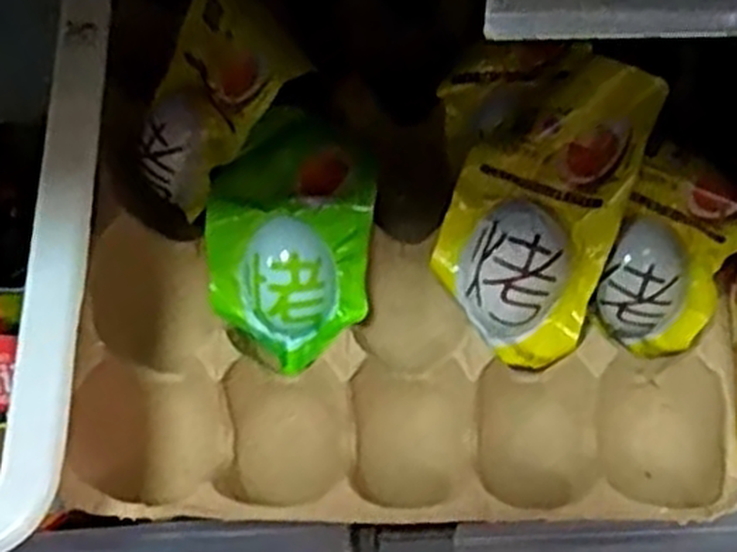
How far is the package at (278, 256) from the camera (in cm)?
44.4
